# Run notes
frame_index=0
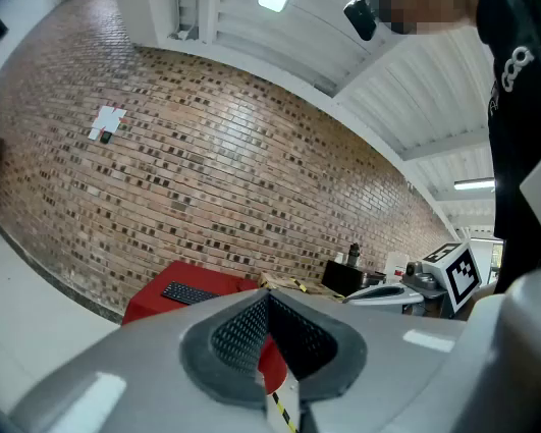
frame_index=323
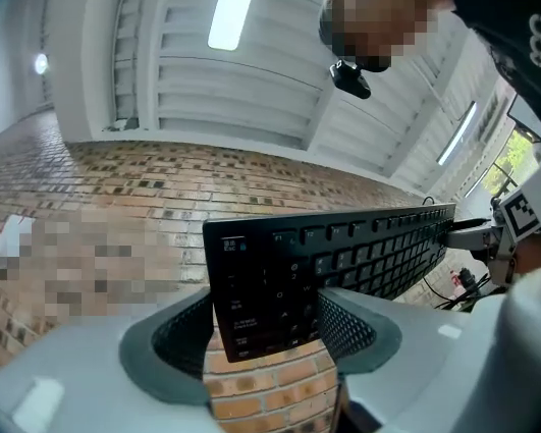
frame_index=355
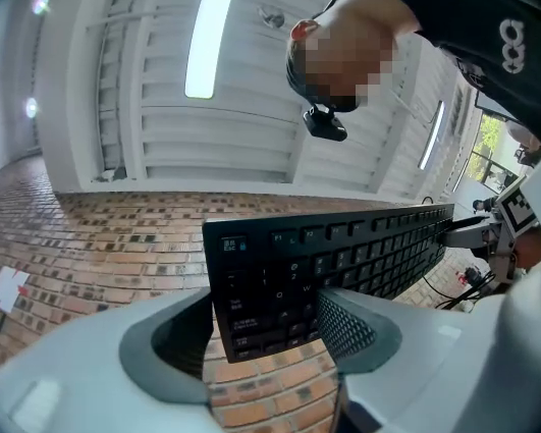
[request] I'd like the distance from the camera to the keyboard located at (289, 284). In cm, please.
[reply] 9.2
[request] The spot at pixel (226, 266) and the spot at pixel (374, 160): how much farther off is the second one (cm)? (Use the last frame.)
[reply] 194.9
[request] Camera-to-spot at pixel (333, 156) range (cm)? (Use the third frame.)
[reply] 178.9
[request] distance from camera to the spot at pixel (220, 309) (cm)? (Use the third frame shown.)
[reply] 8.3
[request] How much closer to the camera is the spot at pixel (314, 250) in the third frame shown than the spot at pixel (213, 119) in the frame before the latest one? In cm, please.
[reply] 116.3
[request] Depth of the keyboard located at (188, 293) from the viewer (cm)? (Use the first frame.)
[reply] 59.9
